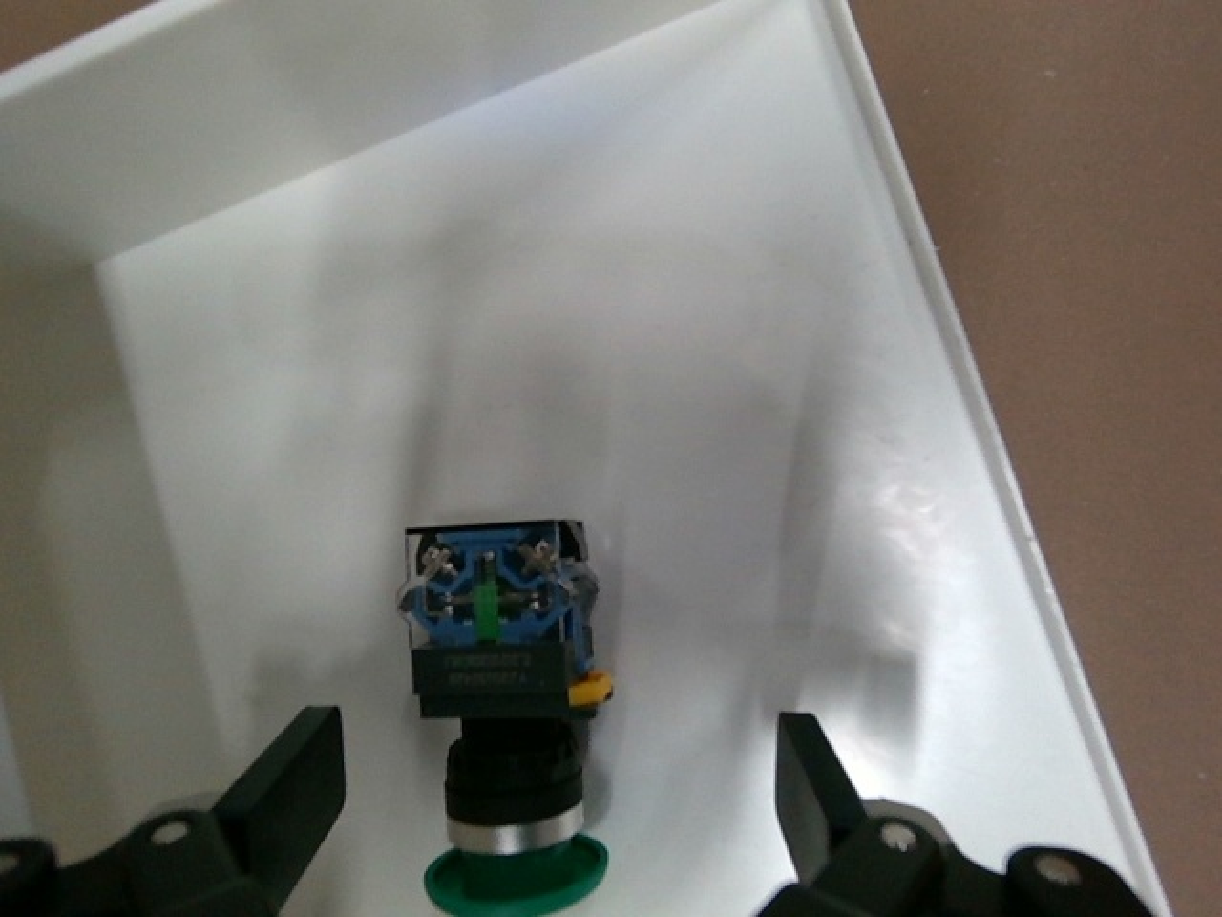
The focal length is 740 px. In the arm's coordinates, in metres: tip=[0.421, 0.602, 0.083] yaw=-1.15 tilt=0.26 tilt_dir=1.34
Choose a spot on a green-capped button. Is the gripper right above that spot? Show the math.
Green-capped button: at (499, 734)
Where the gripper would land: (567, 730)
Gap right in the picture ≈ -0.010 m
Gap up in the picture ≈ 0.003 m
Picture right, in the arm's axes = (cos(yaw), sin(yaw)) = (cos(-1.15), sin(-1.15)) = (0.408, -0.913)
Picture up, in the arm's axes = (-sin(yaw), cos(yaw)) = (0.913, 0.408)
Move = gap right × picture right + gap up × picture up = -0.010 × (0.408, -0.913) + 0.003 × (0.913, 0.408) = (-0.001, 0.010) m
Target = tip + move = (0.421, 0.602) + (-0.001, 0.010) = (0.420, 0.612) m
Length of the move = √((-0.001)² + 0.010²) = 0.010 m
Lined up (within 0.02 m)? 0.010 < 0.02, so yes
